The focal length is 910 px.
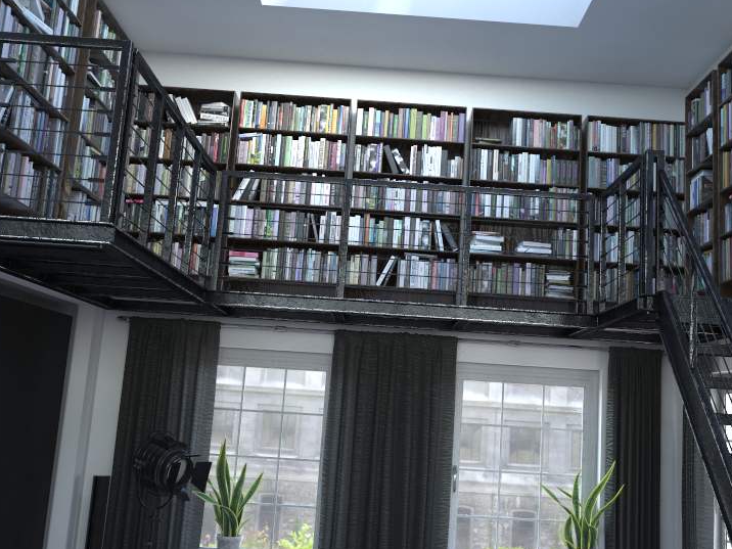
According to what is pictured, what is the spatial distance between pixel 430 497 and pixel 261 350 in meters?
1.71

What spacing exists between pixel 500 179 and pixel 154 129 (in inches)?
122

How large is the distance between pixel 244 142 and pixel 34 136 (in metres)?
2.35

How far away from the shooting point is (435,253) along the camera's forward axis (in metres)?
6.86

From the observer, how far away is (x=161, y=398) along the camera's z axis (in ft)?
22.5

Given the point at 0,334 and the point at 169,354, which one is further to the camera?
the point at 169,354

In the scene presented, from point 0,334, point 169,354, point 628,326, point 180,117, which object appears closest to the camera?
point 180,117

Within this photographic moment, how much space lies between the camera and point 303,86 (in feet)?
23.9

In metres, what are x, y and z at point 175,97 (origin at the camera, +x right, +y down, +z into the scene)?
(-1.47, -1.37, 7.03)

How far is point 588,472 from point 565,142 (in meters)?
2.55

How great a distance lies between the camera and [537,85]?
7.27 m

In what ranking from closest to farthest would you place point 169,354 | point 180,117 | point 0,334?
1. point 180,117
2. point 0,334
3. point 169,354

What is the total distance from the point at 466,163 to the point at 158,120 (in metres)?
3.16

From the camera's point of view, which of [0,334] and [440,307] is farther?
[440,307]

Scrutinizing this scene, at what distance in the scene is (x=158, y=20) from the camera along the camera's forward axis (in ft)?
22.0

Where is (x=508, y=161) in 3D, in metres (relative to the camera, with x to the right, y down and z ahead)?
(1.10, -0.88, 6.92)

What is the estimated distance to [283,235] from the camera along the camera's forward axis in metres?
6.85

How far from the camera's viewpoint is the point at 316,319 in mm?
6966

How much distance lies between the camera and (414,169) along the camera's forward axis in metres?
6.92

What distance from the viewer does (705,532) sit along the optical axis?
615 centimetres

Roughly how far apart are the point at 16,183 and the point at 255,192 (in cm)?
252

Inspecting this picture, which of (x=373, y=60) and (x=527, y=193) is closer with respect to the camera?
(x=527, y=193)

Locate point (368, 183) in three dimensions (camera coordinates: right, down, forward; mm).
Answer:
(18, -626, 6210)
